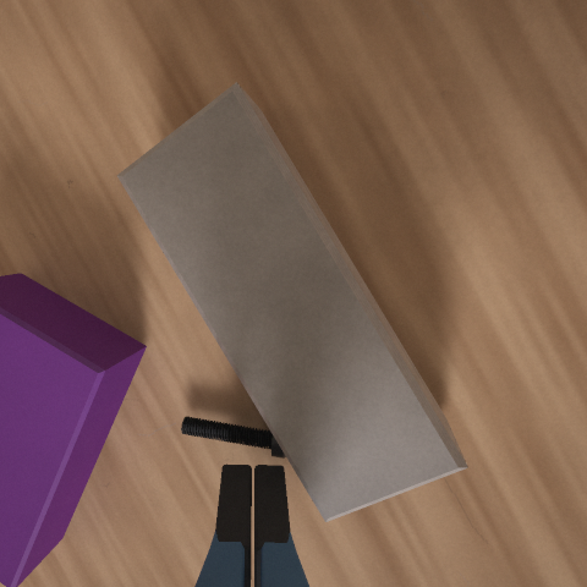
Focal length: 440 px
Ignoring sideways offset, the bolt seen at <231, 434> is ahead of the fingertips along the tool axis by 0.7 cm.
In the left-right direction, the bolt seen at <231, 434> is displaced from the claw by 0.6 cm to the left.
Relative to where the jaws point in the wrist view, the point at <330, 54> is 10.4 cm up.
